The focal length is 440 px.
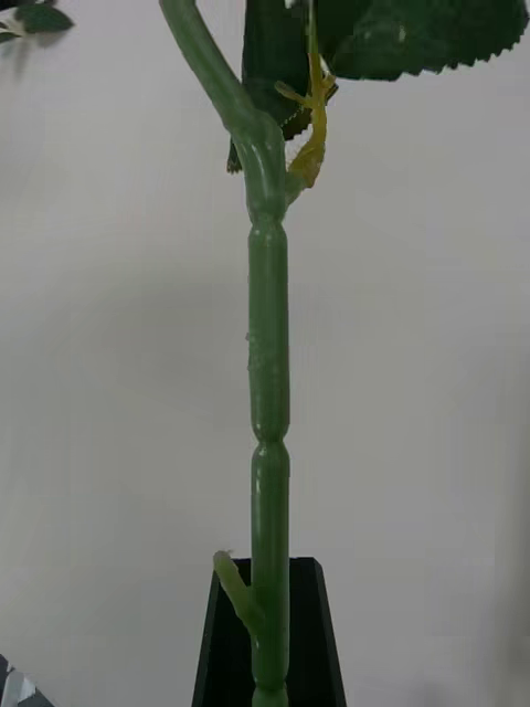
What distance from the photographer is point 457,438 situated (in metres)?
0.256

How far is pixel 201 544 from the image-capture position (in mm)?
328

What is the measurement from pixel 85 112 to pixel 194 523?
1.464 feet

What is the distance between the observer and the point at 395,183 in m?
0.296

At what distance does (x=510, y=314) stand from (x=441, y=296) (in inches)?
1.59

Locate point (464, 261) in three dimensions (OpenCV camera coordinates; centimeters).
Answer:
(12.7, -5.8, 26.8)

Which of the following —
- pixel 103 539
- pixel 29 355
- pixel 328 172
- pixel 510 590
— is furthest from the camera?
pixel 29 355

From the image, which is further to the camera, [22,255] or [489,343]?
[22,255]

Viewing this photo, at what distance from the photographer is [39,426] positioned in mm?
435

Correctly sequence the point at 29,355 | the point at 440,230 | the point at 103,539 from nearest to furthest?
the point at 440,230 → the point at 103,539 → the point at 29,355

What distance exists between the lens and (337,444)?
0.951 ft

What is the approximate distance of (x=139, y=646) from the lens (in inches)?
13.43

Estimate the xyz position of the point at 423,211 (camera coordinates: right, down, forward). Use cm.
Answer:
(10.8, -9.5, 28.5)

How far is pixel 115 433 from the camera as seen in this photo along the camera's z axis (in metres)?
0.384

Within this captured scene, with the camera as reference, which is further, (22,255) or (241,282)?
(22,255)

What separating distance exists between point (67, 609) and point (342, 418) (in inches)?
12.06

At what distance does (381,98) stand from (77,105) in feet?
1.160

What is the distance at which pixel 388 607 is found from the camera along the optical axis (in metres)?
0.261

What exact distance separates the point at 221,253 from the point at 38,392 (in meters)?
0.246

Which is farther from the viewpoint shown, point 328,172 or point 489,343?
point 328,172

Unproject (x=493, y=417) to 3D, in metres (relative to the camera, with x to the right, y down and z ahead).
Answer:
(0.135, 0.036, 0.249)

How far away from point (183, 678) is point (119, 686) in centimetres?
6.7

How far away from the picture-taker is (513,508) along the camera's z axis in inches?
9.37
